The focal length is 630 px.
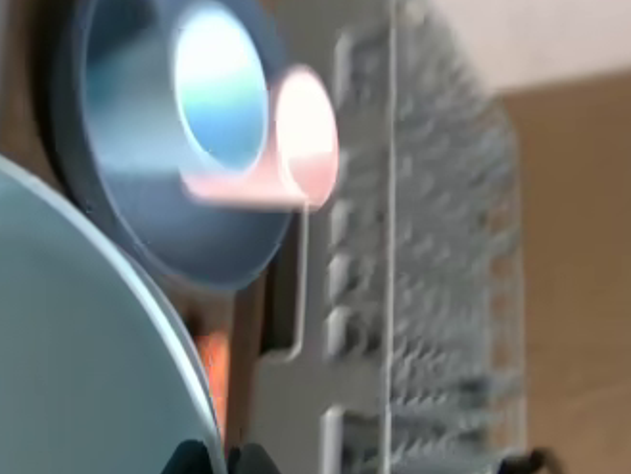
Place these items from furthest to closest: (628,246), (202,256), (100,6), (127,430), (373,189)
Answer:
(628,246) > (373,189) > (202,256) > (100,6) > (127,430)

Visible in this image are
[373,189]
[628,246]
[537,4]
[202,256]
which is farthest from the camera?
[628,246]

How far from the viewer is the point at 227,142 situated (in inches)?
12.54

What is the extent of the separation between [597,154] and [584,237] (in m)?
0.128

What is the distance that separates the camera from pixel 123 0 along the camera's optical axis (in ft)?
1.107

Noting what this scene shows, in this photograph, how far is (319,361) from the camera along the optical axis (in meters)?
0.452

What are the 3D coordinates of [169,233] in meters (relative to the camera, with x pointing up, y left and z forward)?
(0.002, 0.089, 0.371)

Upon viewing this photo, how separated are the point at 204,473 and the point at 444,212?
0.694 m

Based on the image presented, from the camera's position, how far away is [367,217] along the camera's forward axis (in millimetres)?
464

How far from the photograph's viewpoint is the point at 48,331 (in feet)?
0.368

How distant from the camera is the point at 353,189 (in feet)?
1.553

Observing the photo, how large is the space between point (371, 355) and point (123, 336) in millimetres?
346

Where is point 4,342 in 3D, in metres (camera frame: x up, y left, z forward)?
(-0.021, 0.061, 0.114)

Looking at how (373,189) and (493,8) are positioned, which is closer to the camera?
(373,189)

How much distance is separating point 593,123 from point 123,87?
0.922m

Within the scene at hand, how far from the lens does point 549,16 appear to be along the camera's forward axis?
2.830ft

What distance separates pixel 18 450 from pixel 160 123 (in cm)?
18.1

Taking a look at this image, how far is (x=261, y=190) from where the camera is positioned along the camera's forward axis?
361mm

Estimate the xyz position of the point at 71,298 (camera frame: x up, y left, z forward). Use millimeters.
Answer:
(-11, 45, 110)

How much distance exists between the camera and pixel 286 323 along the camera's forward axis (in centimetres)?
47.3

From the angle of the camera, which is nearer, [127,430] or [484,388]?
[127,430]

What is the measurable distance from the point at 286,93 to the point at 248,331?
17.5 centimetres

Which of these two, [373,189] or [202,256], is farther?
[373,189]
